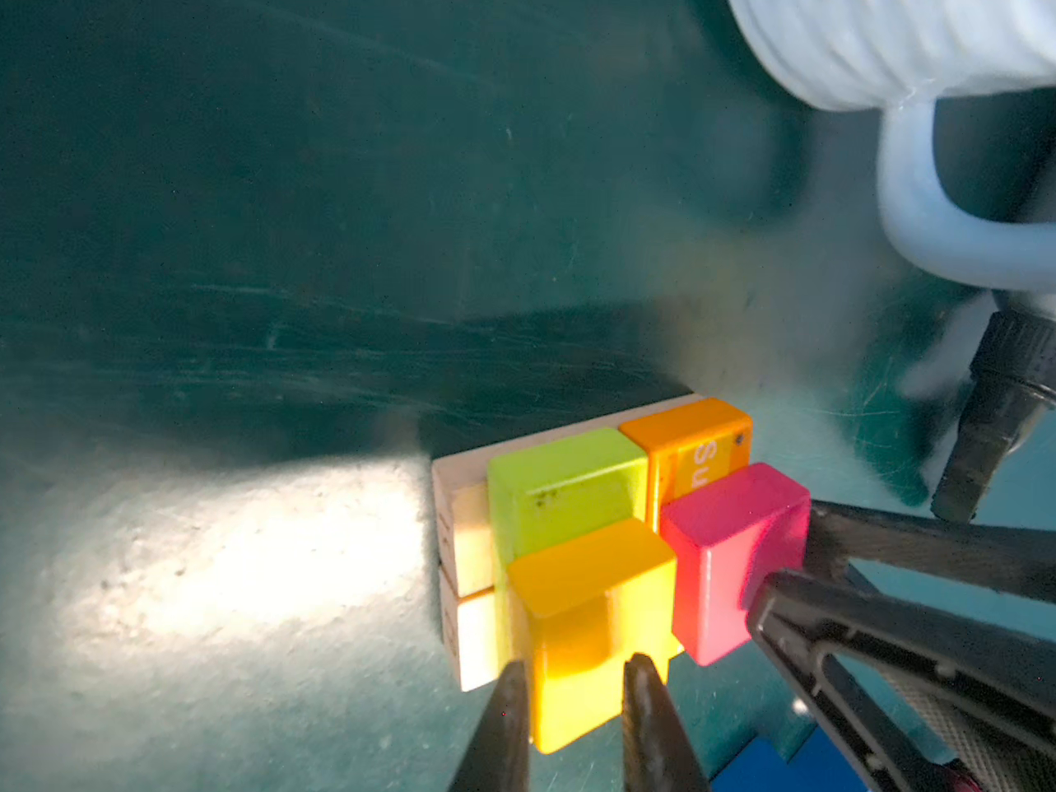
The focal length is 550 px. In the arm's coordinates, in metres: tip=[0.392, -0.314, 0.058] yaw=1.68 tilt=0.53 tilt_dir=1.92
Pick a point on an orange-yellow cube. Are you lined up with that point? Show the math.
Orange-yellow cube: at (591, 591)
Where the gripper would land: (562, 677)
Offset right in the picture ≈ 0.006 m
Offset up in the picture ≈ 0.013 m
Picture right, in the arm's axes = (cos(yaw), sin(yaw)) = (cos(1.68), sin(1.68)) = (-0.109, 0.994)
Picture up, in the arm's axes = (-sin(yaw), cos(yaw)) = (-0.994, -0.109)
Move = offset right × picture right + offset up × picture up = 0.006 × (-0.109, 0.994) + 0.013 × (-0.994, -0.109) = (-0.014, 0.005) m
Goal = tip + move = (0.392, -0.314) + (-0.014, 0.005) = (0.378, -0.309) m
Length of the move = √((-0.014)² + 0.005²) = 0.015 m
Lined up (within 0.02 m)? 0.015 < 0.02, so yes
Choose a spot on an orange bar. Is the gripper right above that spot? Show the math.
Orange bar: at (692, 446)
Where the gripper would land: (562, 677)
Offset right in the picture ≈ 0.042 m
Offset up in the picture ≈ 0.024 m
Picture right, in the arm's axes = (cos(yaw), sin(yaw)) = (cos(1.68), sin(1.68)) = (-0.109, 0.994)
Picture up, in the arm's axes = (-sin(yaw), cos(yaw)) = (-0.994, -0.109)
Move = offset right × picture right + offset up × picture up = 0.042 × (-0.109, 0.994) + 0.024 × (-0.994, -0.109) = (-0.028, 0.039) m
Goal = tip + move = (0.392, -0.314) + (-0.028, 0.039) = (0.364, -0.275) m
Length of the move = √((-0.028)² + 0.039²) = 0.048 m
Lined up (within 0.02 m)? 0.048 ≥ 0.02, so no
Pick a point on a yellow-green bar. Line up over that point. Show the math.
Yellow-green bar: at (565, 490)
Where the gripper would land: (562, 677)
Offset right in the picture ≈ 0.009 m
Offset up in the picture ≈ 0.024 m
Picture right, in the arm's axes = (cos(yaw), sin(yaw)) = (cos(1.68), sin(1.68)) = (-0.109, 0.994)
Picture up, in the arm's axes = (-sin(yaw), cos(yaw)) = (-0.994, -0.109)
Move = offset right × picture right + offset up × picture up = 0.009 × (-0.109, 0.994) + 0.024 × (-0.994, -0.109) = (-0.025, 0.006) m
Goal = tip + move = (0.392, -0.314) + (-0.025, 0.006) = (0.367, -0.308) m
Length of the move = √((-0.025)² + 0.006²) = 0.026 m
Lined up already (within 0.02 m)? 0.026 ≥ 0.02, so no
